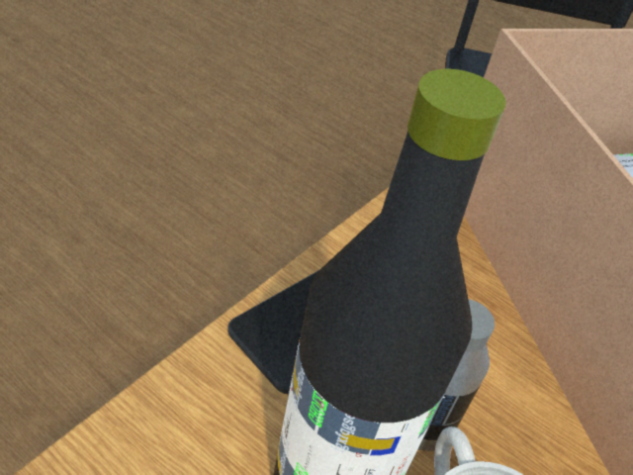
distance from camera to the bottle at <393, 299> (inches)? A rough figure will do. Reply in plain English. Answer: Depth: 11 inches.
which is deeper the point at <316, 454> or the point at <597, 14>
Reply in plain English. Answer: Looks like the point at <597, 14>.
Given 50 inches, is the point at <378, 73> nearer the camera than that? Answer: no
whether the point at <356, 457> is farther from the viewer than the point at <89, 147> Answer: no
